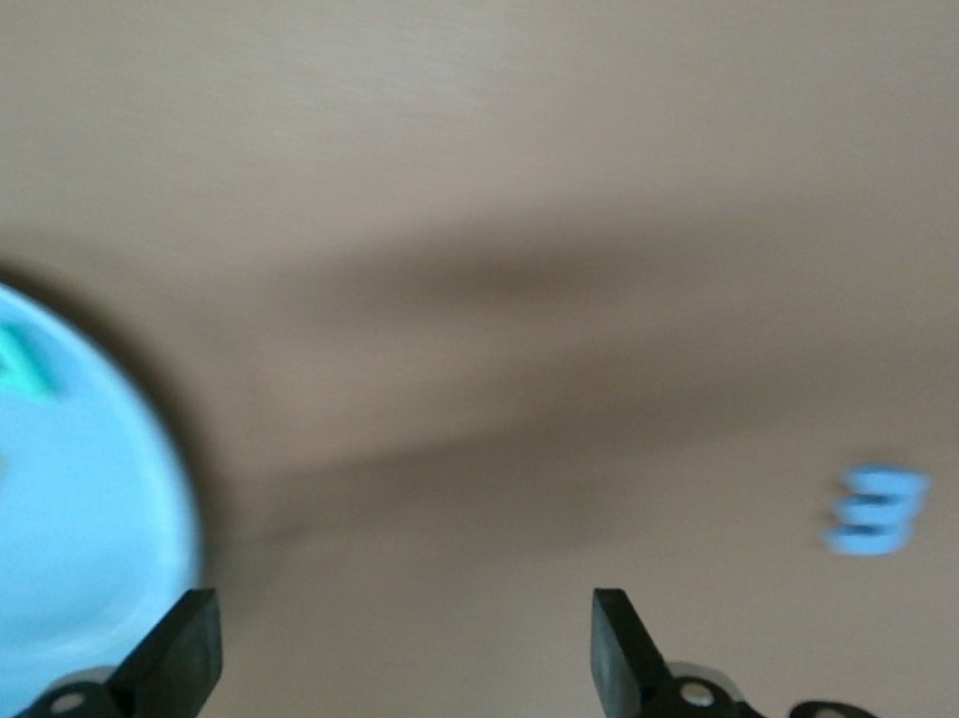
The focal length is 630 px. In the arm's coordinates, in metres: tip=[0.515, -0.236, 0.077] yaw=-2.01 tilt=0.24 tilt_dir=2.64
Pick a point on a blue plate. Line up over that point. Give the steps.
Blue plate: pixel (61, 534)
Where the gripper would land: (423, 453)
Offset right in the image ~ -0.143 m
Offset up in the image ~ -0.027 m
Image right, in the arm's axes = (cos(yaw), sin(yaw)) = (cos(-2.01), sin(-2.01)) = (-0.425, -0.905)
Image up, in the arm's axes = (-sin(yaw), cos(yaw)) = (0.905, -0.425)
Move = offset right * image right + offset up * image up = -0.143 * (-0.425, -0.905) + (-0.027) * (0.905, -0.425) = (0.036, 0.141) m
Target = tip + move = (0.515, -0.236) + (0.036, 0.141) = (0.551, -0.095) m
Distance to move = sqrt(0.036**2 + 0.141**2) = 0.146 m
Lined up already (within 0.02 m)? 0.146 >= 0.02, so no
